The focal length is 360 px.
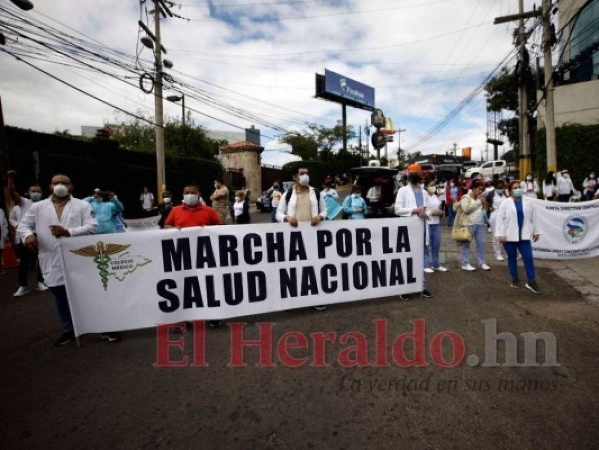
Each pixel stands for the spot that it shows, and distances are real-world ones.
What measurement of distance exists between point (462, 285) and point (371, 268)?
6.65ft

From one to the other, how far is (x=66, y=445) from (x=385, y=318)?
3.44 metres

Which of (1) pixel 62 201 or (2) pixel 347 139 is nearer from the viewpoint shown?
(1) pixel 62 201

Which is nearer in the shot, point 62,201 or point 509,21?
point 62,201

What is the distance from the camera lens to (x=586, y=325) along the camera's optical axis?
4.23 metres

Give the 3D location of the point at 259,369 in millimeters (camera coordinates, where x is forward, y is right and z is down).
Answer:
(3326, -372, 1346)

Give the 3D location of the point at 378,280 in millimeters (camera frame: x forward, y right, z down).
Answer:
(5109, 1128, 796)

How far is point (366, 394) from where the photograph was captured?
287cm

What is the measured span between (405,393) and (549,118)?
15637 mm

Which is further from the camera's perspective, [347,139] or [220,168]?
[347,139]

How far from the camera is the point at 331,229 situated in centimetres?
493

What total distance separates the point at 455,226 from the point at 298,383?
5.32m

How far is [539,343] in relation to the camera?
3.76 metres

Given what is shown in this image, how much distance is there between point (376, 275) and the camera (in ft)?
16.7

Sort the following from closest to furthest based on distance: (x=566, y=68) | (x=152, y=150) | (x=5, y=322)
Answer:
1. (x=5, y=322)
2. (x=566, y=68)
3. (x=152, y=150)

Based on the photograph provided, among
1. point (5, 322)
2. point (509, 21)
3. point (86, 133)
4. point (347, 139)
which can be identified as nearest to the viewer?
point (5, 322)

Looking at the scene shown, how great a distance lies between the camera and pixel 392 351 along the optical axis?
3639 mm

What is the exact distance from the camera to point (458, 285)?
605 cm

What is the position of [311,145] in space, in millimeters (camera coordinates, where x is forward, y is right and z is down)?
(49188, 1650, -10964)

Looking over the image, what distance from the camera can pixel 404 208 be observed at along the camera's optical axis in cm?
577

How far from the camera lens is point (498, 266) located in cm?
743

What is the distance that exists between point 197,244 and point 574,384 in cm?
394

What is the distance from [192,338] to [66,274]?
5.23ft
